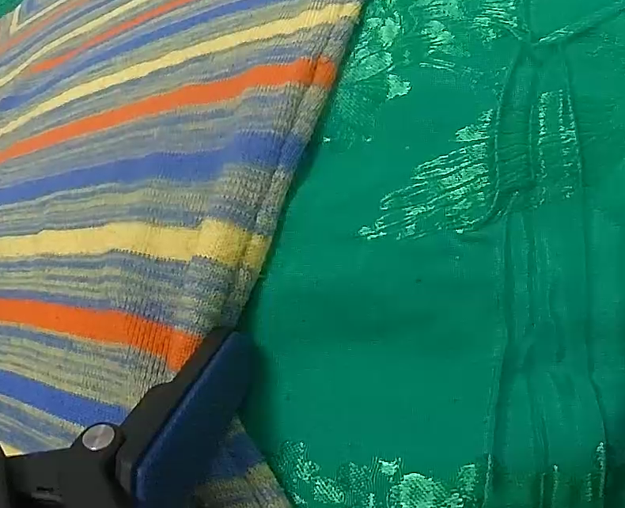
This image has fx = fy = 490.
- nearer of the spot at <414, 55> and the spot at <371, 364>: the spot at <371, 364>
- the spot at <414, 55> to the spot at <474, 96> dist: 28 mm
- the spot at <89, 233> farther than the spot at <474, 96> by: 24 mm
- the spot at <327, 80> depth estimate: 148 mm
- the spot at <110, 384> camera distance: 119 mm
- camera depth of the spot at <301, 246>: 129 mm
